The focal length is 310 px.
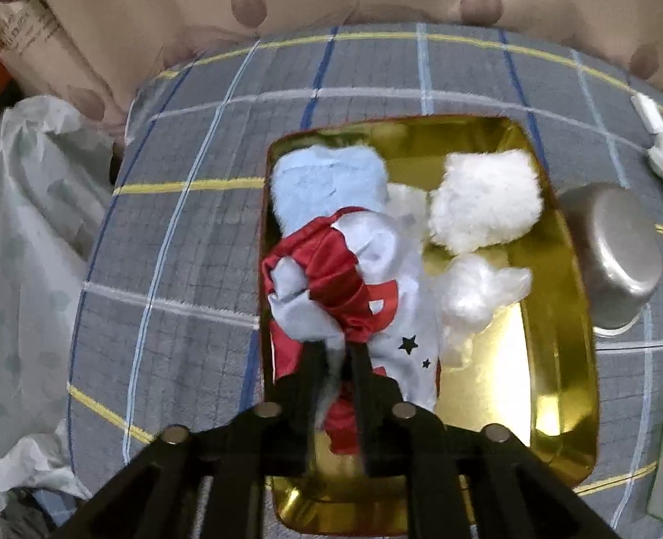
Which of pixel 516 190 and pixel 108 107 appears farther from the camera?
pixel 108 107

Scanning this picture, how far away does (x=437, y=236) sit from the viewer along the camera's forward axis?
0.549 feet

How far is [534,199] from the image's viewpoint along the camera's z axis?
0.14 metres

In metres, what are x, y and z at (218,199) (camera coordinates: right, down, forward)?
(-0.095, -0.059, 0.238)

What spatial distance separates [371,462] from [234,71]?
0.39m

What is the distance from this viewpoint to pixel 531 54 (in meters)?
0.23

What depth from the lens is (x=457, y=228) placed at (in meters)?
0.16

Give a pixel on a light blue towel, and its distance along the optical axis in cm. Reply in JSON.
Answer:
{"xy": [326, 185], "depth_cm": 17.2}

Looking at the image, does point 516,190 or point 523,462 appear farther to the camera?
point 516,190

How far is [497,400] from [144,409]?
256mm

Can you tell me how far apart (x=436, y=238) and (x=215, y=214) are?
0.560 ft

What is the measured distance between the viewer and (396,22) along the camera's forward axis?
0.28m

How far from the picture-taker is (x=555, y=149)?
200 millimetres

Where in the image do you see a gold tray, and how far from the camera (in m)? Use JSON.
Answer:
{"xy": [551, 373], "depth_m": 0.145}

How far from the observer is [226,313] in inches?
8.06

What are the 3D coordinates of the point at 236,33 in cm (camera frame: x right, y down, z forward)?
(-13.5, -33.0, 31.6)

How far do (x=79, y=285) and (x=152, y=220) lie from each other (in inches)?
18.10

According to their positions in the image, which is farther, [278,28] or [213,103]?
[278,28]

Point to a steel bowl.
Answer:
(610, 254)

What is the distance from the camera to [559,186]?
19.1 centimetres

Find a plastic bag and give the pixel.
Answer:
(8, 274)

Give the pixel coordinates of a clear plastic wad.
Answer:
(478, 294)
